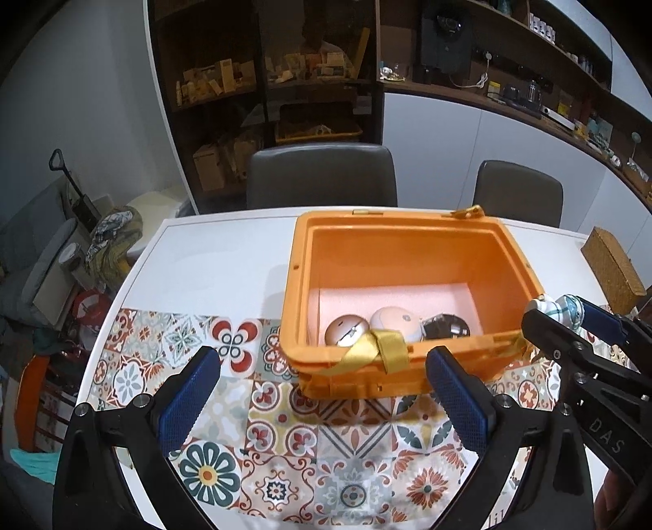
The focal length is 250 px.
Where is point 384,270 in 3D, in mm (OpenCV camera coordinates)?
(90, -9, 361)

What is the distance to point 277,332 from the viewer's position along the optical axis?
36.1 cm

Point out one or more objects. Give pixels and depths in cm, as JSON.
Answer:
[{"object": "table", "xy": [216, 261], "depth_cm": 46.7}, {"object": "patterned mat", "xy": [285, 440], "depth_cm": 25.9}, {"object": "crate", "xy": [408, 261], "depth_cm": 34.6}]

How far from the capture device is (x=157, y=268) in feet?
1.54

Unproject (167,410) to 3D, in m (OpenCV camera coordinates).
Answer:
(-0.052, 0.045, 0.063)

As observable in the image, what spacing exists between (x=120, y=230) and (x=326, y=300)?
1.20 metres

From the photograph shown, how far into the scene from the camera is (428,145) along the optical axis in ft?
2.56

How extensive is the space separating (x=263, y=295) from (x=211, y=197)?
0.93 metres

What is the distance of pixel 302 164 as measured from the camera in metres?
0.57

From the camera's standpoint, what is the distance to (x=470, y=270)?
1.165ft

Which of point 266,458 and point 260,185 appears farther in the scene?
point 260,185

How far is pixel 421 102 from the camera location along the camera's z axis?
2.150 feet

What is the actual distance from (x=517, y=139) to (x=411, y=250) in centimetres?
95.2

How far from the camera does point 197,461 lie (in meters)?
0.23

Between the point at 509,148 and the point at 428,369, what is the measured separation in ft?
3.71

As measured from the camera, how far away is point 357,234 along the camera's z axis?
313 millimetres

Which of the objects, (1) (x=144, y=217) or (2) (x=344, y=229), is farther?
(1) (x=144, y=217)

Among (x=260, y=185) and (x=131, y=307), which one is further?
(x=260, y=185)
